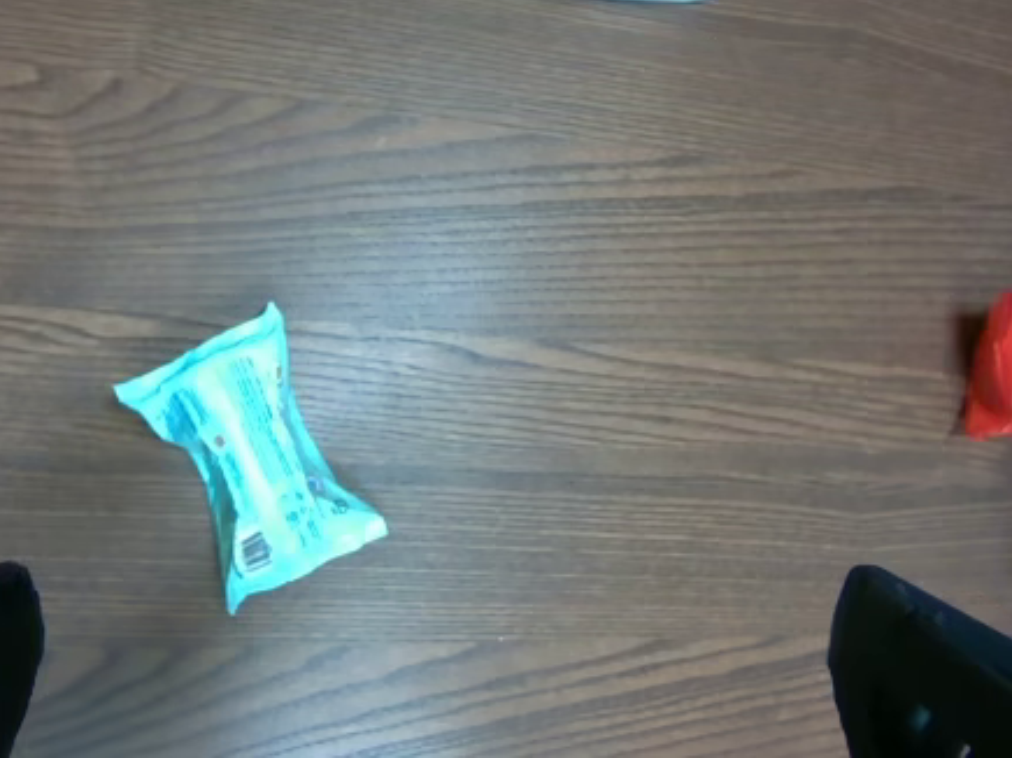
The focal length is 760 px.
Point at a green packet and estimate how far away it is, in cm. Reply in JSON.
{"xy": [217, 401], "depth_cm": 35.0}
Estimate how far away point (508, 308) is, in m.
0.421
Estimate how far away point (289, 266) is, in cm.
39.7
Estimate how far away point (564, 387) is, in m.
0.424
